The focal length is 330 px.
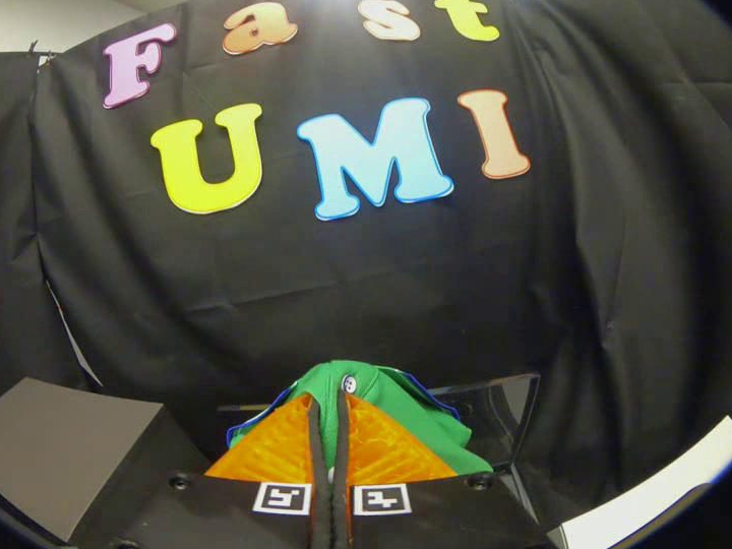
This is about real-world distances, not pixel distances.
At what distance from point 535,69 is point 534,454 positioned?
1.532 metres

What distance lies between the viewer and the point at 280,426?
0.353 ft

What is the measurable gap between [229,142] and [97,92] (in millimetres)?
548

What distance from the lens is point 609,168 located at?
67.6 cm

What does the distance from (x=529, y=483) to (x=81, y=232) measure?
1.837 metres

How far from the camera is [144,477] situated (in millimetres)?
246

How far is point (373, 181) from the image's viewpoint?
81.5 centimetres

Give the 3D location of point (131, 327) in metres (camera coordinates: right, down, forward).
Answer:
(-0.688, 0.191, 0.799)

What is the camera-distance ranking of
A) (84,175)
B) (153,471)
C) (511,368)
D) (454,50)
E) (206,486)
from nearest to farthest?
(206,486) → (153,471) → (84,175) → (454,50) → (511,368)

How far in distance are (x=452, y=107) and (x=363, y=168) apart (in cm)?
33.6

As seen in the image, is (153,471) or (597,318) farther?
(597,318)

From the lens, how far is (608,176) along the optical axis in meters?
0.682

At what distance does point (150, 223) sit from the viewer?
75.7 cm

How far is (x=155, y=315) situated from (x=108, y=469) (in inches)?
27.73

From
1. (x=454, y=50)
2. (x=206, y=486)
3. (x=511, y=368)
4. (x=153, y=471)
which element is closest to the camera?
(x=206, y=486)

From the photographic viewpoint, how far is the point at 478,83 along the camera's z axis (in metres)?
0.786

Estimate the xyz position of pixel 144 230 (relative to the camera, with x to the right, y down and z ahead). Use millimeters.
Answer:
(-599, -134, 756)

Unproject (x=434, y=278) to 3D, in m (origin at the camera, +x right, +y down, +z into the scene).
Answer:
(0.184, 0.012, 0.880)

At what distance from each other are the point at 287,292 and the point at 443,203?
1.610 feet

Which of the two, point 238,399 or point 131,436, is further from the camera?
point 238,399

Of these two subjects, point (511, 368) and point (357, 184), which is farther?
point (511, 368)

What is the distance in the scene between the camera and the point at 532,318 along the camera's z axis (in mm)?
976

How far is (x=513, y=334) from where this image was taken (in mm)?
973
